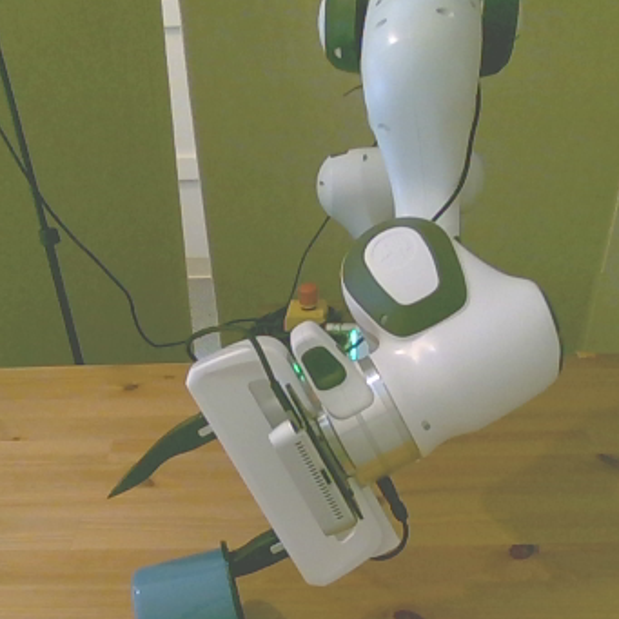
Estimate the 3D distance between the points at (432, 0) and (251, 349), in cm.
35.6
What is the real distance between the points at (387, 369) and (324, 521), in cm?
12.6
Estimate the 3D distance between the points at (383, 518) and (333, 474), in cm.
6.4
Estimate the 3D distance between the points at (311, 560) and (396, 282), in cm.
21.8
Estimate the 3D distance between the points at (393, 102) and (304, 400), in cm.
30.1
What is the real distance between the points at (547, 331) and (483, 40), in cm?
29.7
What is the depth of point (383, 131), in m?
0.66
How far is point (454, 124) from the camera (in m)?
0.63
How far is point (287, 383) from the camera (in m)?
0.51
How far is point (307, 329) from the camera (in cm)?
50.5
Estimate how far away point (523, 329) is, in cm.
48.6
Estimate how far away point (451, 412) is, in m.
0.50
